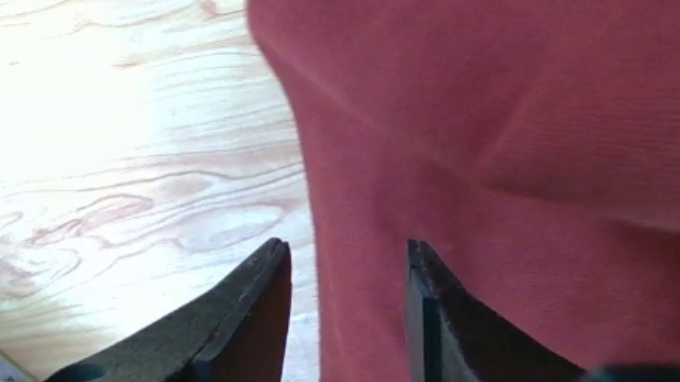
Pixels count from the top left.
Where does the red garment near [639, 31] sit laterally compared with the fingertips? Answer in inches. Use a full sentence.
Lining my fingers up with the red garment takes a sideways move of 1.5 inches right.

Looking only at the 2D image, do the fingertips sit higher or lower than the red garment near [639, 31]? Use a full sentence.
In the 2D image, the fingertips appear lower than the red garment near [639, 31].

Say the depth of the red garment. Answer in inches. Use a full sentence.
Looking through the camera, the red garment is about 3.2 inches away.

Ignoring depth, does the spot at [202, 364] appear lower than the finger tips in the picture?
Yes.

